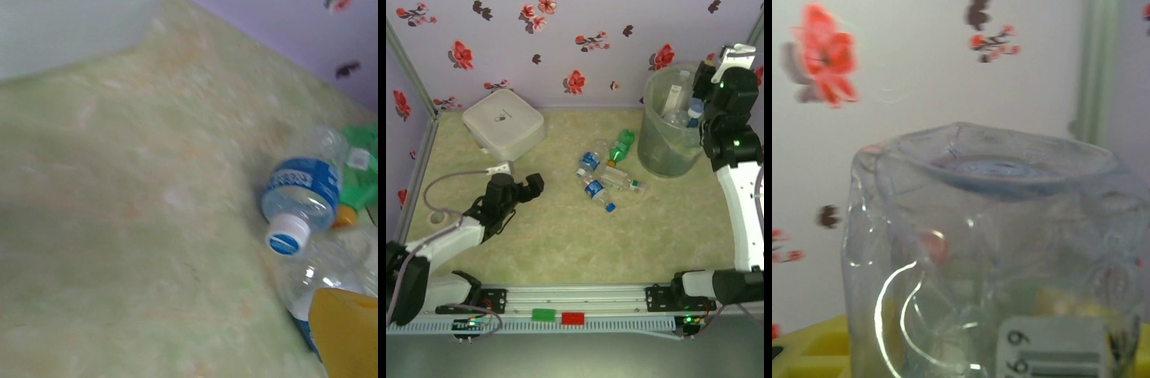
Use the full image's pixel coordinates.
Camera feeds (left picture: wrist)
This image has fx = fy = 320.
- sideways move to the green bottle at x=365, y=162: 23.7 centimetres right.
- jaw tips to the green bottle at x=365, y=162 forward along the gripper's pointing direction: 25.4 centimetres.
